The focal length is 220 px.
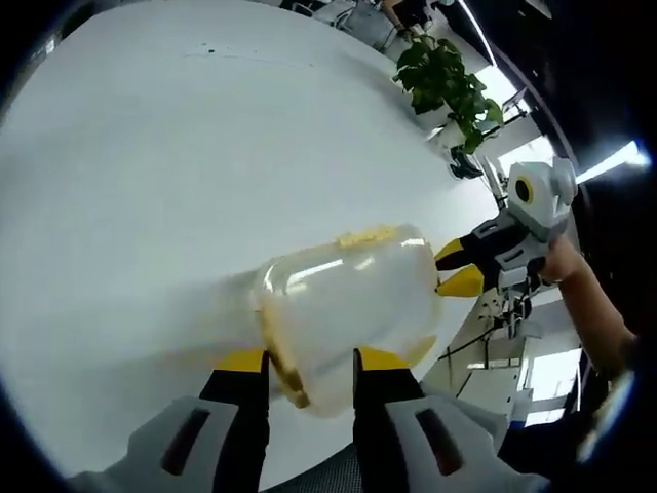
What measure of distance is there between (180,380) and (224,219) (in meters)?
0.141

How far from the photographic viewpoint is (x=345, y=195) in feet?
0.865

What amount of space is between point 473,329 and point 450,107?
275.0cm

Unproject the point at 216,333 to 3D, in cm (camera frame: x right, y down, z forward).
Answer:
(-8.4, 6.6, 14.7)

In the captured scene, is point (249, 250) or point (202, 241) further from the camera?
point (249, 250)

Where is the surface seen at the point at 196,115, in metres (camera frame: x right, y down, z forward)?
(-0.139, -0.146, 0.177)

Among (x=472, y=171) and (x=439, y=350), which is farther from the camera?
(x=472, y=171)

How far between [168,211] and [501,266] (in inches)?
12.07

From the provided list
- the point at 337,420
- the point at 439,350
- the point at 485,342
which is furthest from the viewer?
the point at 485,342

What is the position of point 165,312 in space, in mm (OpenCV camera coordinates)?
(-119, 49, 128)

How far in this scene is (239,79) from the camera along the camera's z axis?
220 mm

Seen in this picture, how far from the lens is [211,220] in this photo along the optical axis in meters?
0.168

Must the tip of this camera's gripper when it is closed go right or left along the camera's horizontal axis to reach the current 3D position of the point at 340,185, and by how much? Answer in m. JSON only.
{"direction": "right", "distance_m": 0.024}

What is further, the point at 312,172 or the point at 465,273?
the point at 312,172

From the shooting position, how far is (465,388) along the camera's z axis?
5.715ft

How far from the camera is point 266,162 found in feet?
0.698

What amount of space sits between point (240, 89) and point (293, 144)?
0.376 feet

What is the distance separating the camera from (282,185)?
217 mm

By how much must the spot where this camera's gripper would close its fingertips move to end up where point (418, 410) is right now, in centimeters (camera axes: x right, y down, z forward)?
(3.3, 0.2, -7.4)

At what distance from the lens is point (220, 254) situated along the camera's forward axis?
0.544 ft

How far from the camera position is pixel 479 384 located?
166.6 cm

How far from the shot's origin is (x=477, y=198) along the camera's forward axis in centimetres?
72.3

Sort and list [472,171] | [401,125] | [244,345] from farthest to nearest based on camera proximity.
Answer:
1. [472,171]
2. [401,125]
3. [244,345]

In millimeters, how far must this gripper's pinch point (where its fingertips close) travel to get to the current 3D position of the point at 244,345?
74

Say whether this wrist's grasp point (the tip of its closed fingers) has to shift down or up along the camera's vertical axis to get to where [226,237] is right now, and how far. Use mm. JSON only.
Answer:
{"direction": "up", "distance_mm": 59}

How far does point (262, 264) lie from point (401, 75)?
0.689 metres

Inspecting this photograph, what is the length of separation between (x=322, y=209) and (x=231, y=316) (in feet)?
0.479
